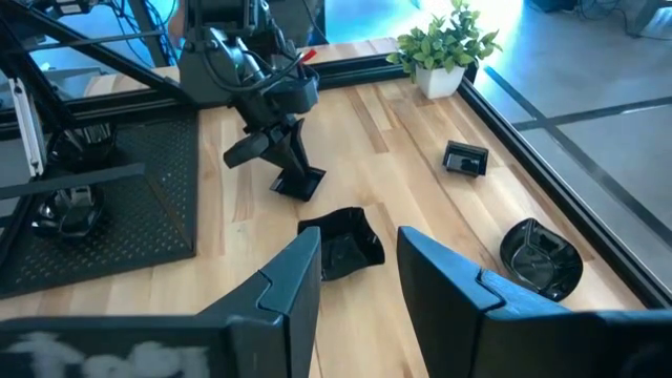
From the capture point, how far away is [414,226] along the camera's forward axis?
1.477ft

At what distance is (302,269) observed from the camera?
0.075 metres

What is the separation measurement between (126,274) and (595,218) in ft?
1.931

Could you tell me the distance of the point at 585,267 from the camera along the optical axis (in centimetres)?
40.4

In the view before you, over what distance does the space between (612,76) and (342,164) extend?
2576mm

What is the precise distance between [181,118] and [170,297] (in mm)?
348

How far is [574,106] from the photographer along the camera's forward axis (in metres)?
2.012

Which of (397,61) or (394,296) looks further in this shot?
(397,61)

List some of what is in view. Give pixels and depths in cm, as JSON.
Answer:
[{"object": "wavy plate", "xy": [341, 247], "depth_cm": 42.8}]

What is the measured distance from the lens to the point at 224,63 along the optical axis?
0.358m

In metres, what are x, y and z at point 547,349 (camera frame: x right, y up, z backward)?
(0.027, -0.021, -0.043)

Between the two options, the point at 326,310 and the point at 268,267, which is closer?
the point at 268,267

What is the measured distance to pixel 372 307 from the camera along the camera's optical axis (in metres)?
0.378

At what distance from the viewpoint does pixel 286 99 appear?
16.97 inches

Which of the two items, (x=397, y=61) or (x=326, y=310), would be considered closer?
(x=326, y=310)

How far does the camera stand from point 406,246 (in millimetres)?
95

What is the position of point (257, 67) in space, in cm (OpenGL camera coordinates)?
(-9.7, 15.1, -43.3)

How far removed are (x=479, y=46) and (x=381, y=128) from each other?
8.02 inches
